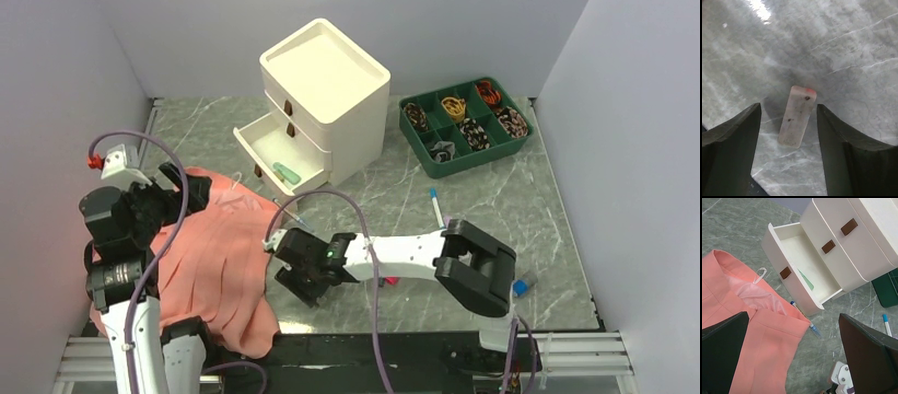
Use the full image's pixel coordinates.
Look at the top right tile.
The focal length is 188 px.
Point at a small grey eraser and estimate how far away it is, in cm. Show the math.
Pixel: (797, 115)
Edge pixels: (784, 113), (808, 120)
Size in the image = sqrt((808 - 784)**2 + (120 - 113)**2) = 25 px
True size ~ 2.0 cm
Depth = focal length * true size / size in the image = 188 * 2.0 / 25 = 15.0 cm
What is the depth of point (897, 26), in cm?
12.6
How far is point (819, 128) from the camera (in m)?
0.13
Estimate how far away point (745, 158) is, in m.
0.10
